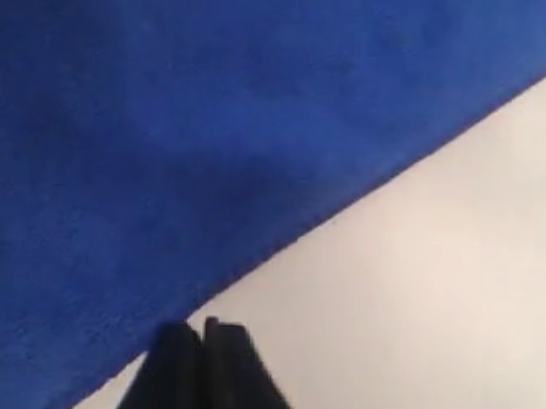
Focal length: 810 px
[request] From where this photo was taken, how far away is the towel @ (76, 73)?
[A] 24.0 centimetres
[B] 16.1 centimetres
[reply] B
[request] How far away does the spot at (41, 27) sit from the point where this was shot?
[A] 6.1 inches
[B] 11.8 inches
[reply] A
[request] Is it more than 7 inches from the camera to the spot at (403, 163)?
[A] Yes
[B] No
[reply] A
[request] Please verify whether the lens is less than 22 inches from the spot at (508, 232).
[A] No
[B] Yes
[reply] B
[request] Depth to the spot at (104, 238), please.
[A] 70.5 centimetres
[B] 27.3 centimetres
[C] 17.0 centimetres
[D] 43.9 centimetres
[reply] C
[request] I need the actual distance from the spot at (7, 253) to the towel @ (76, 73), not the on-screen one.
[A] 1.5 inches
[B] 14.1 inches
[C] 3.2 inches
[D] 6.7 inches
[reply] A
